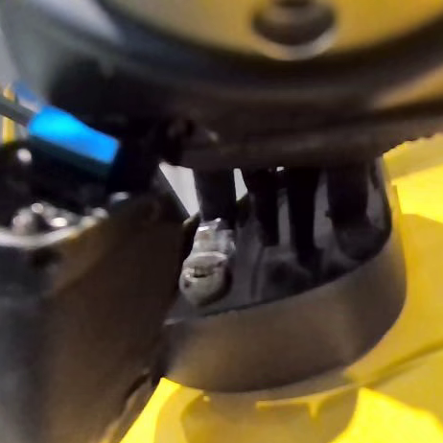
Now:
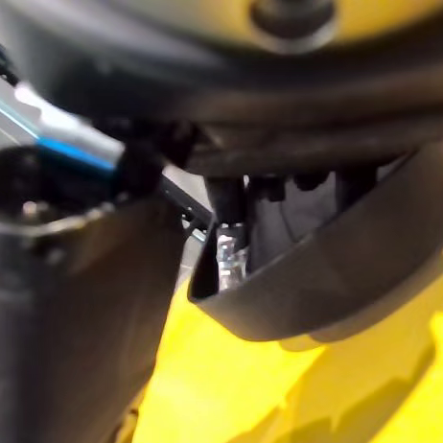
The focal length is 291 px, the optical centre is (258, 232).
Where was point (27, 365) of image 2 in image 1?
on the gripper
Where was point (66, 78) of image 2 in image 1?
on the gripper
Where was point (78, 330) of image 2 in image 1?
on the gripper
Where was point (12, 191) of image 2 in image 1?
on the gripper
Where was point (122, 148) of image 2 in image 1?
moved
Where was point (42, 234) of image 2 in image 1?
on the gripper
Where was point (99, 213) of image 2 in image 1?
on the gripper
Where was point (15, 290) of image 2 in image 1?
on the gripper
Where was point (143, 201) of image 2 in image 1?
on the gripper
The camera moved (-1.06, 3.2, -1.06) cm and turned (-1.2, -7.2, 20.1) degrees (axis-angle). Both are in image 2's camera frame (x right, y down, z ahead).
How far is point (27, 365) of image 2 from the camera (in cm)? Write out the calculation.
Same point in image 1: it moves with the camera, so can't triangulate
Estimated depth ≈ 4.7 cm
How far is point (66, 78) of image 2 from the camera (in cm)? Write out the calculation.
Same point in image 1: it moves with the camera, so can't triangulate
Estimated depth ≈ 4.8 cm
